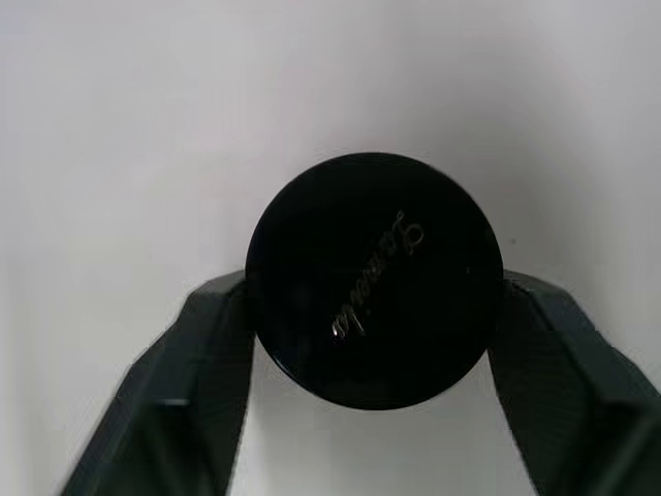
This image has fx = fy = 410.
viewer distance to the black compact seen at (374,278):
0.077 m
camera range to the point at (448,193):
0.076 m
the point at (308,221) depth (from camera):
0.078 m
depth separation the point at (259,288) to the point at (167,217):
0.023 m
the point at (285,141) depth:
0.106 m
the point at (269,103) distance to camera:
0.108 m
